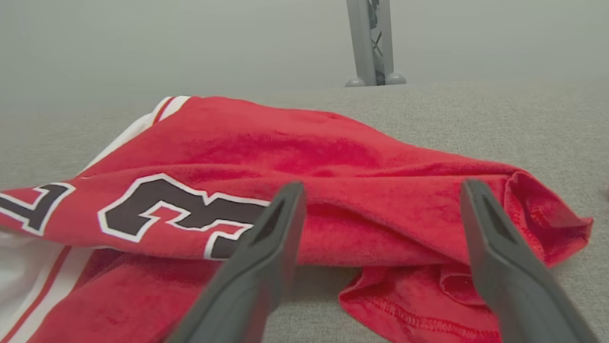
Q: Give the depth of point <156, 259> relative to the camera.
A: Approx. 19.1 centimeters.
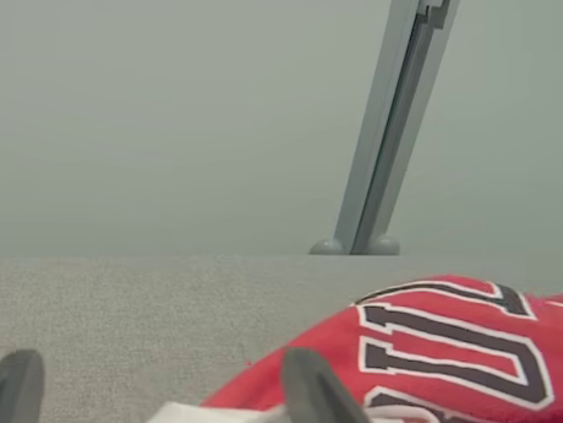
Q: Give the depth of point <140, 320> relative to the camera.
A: Approx. 28.7 centimeters.
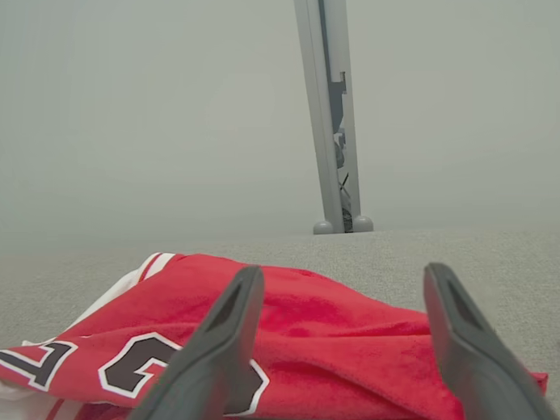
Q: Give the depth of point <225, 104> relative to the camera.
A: Approx. 70.0 centimeters.
